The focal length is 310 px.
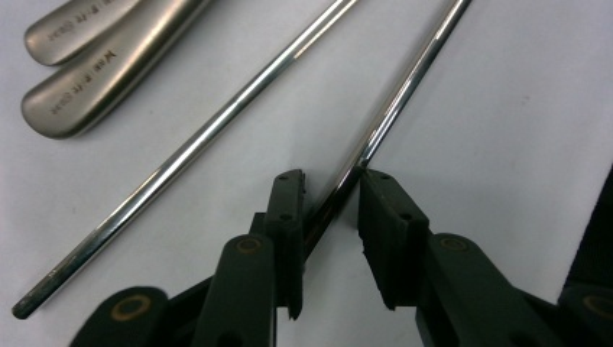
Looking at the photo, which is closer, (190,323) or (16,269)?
(190,323)

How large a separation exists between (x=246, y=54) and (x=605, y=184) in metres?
0.128

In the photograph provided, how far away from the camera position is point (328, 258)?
0.113 m

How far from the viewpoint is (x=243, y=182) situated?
10.7 centimetres

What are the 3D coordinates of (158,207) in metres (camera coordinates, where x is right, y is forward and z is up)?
(-0.051, 0.109, -0.012)

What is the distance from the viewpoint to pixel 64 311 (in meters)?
0.120

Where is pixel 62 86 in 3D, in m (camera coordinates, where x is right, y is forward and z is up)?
(-0.074, 0.095, 0.027)

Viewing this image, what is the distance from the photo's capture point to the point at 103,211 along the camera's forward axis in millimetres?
110

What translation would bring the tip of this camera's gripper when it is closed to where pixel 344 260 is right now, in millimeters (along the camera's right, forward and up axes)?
(4, 1, -25)

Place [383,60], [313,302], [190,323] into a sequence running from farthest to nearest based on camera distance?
1. [313,302]
2. [383,60]
3. [190,323]

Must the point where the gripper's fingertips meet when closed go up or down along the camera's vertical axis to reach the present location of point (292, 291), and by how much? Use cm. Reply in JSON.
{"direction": "down", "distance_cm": 2.1}

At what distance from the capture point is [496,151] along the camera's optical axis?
10.3 cm

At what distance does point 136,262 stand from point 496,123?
13.4cm

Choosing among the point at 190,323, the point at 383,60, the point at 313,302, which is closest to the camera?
the point at 190,323

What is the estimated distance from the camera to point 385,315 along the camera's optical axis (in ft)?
0.387

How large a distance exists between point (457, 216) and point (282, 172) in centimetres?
6.3

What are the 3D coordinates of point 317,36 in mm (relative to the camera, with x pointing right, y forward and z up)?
(4, 96, 42)

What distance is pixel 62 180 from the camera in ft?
0.353

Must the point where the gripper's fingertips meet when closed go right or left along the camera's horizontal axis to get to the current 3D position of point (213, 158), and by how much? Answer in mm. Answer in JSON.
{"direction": "left", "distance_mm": 41}

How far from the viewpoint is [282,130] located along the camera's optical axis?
0.103m

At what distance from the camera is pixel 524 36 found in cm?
9.5

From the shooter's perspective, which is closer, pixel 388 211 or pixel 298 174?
pixel 388 211

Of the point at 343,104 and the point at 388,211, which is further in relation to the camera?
the point at 343,104

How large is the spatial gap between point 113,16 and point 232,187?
63 millimetres

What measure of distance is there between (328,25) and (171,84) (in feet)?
0.173

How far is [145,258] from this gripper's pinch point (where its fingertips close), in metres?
0.073

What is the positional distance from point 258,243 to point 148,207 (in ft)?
0.202
